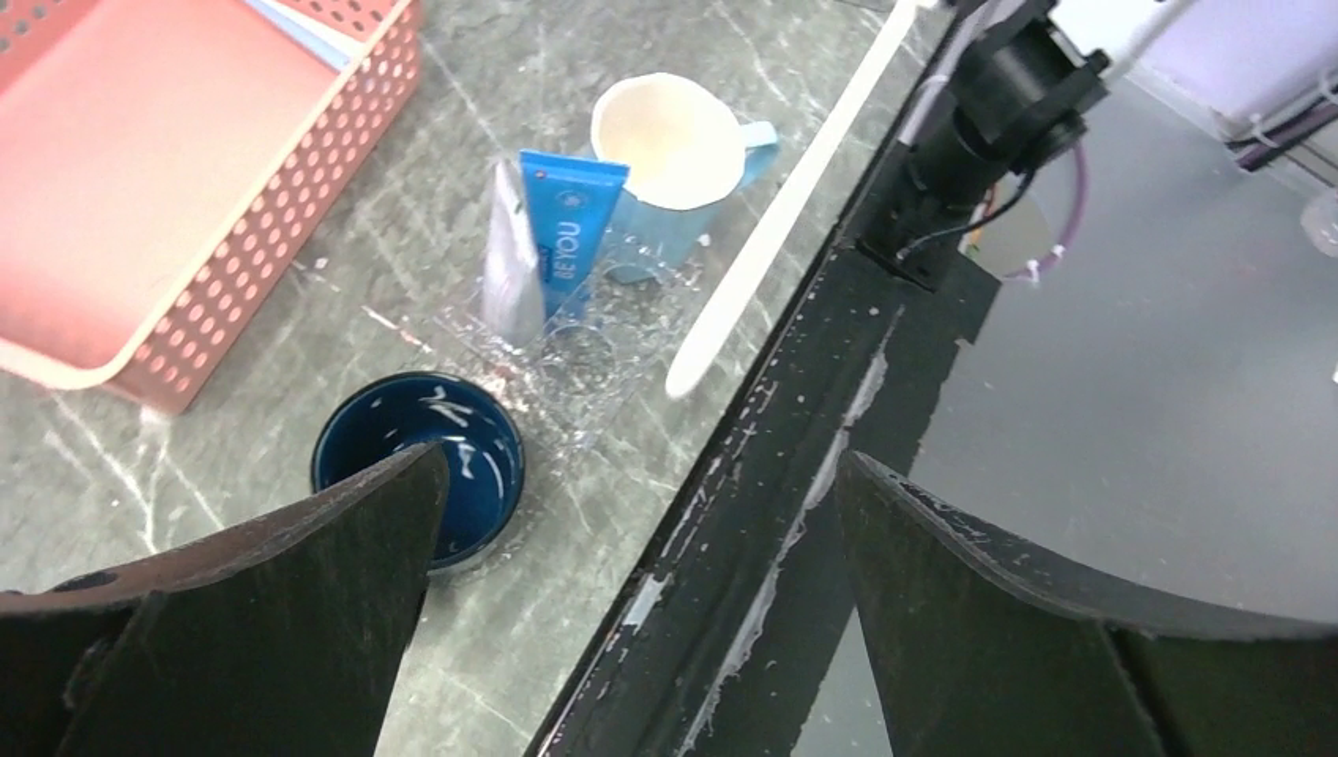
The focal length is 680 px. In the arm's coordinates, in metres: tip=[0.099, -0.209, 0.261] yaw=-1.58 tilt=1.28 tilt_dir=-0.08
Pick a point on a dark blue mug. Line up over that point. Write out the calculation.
Dark blue mug: at (420, 406)
Going straight down, the gripper lands at: (548, 581)
Error right in the picture ≈ -0.072 m
Error up in the picture ≈ 0.072 m
Picture right, in the arm's axes = (cos(yaw), sin(yaw)) = (cos(-1.58), sin(-1.58)) = (-0.009, -1.000)
Picture up, in the arm's axes = (-sin(yaw), cos(yaw)) = (1.000, -0.009)
Move = error right × picture right + error up × picture up = -0.072 × (-0.009, -1.000) + 0.072 × (1.000, -0.009) = (0.073, 0.071) m
New position = tip + move = (0.099, -0.209) + (0.073, 0.071) = (0.172, -0.138) m
Length of the move = √(0.073² + 0.071²) = 0.102 m
Lined up already (within 0.02 m)? 0.102 ≥ 0.02, so no
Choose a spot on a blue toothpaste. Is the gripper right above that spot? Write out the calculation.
Blue toothpaste: at (573, 185)
Going straight down, the gripper lands at: (548, 581)
Error right in the picture ≈ -0.012 m, after correcting for the viewing angle (in raw pixels, the point is right of the landing spot)
Error up in the picture ≈ 0.150 m
Picture right, in the arm's axes = (cos(yaw), sin(yaw)) = (cos(-1.58), sin(-1.58)) = (-0.009, -1.000)
Picture up, in the arm's axes = (-sin(yaw), cos(yaw)) = (1.000, -0.009)
Move = error right × picture right + error up × picture up = -0.012 × (-0.009, -1.000) + 0.150 × (1.000, -0.009) = (0.150, 0.011) m
New position = tip + move = (0.099, -0.209) + (0.150, 0.011) = (0.249, -0.198) m
Length of the move = √(0.150² + 0.011²) = 0.150 m
Lined up (within 0.02 m)? 0.150 ≥ 0.02, so no
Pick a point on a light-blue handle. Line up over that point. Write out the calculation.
Light-blue handle: at (759, 133)
Going straight down, the gripper lands at: (548, 581)
Error right in the picture ≈ 0.092 m
Error up in the picture ≈ 0.236 m
Picture right, in the arm's axes = (cos(yaw), sin(yaw)) = (cos(-1.58), sin(-1.58)) = (-0.009, -1.000)
Picture up, in the arm's axes = (-sin(yaw), cos(yaw)) = (1.000, -0.009)
Move = error right × picture right + error up × picture up = 0.092 × (-0.009, -1.000) + 0.236 × (1.000, -0.009) = (0.235, -0.094) m
New position = tip + move = (0.099, -0.209) + (0.235, -0.094) = (0.334, -0.303) m
Length of the move = √(0.235² + (-0.094)²) = 0.253 m
Lined up already (within 0.02 m)? 0.253 ≥ 0.02, so no
